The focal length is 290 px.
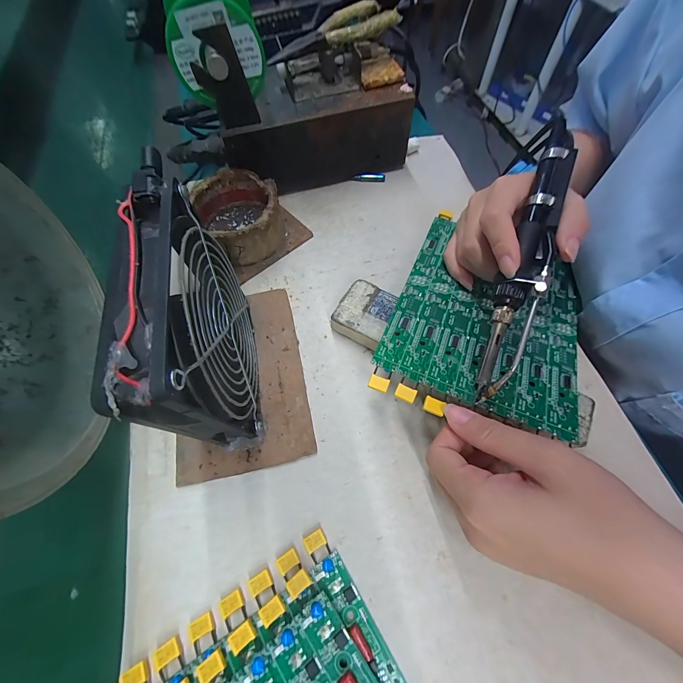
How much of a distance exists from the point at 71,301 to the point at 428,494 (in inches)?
10.94

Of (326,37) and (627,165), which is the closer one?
(627,165)

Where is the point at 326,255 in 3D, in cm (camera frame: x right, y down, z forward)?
(-1.4, -8.3, 28.1)

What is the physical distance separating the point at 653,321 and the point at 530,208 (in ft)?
0.343

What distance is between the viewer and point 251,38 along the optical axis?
21.8cm

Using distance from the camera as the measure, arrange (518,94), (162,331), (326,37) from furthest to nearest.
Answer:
(518,94)
(326,37)
(162,331)

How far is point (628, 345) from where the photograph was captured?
0.649 feet

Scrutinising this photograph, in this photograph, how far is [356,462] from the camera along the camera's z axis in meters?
0.202

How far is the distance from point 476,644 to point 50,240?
35.0 cm

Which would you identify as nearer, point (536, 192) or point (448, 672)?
point (448, 672)

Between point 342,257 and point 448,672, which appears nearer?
point 448,672

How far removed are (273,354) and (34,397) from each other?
5.79 inches

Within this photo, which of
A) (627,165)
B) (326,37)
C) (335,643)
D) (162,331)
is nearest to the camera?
(162,331)

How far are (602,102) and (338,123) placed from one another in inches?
9.46

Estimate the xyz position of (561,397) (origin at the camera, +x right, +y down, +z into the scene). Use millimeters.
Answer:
(143, 37, 190)

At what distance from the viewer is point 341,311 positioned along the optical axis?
232 mm

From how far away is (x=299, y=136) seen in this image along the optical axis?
269 millimetres

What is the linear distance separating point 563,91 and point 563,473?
6.118ft

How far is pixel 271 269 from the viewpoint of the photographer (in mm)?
275

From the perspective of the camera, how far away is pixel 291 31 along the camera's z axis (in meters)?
0.318

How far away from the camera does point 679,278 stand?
177mm

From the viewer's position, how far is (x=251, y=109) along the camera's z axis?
265 mm

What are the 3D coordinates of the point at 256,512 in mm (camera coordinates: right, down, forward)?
(-56, 113, 193)
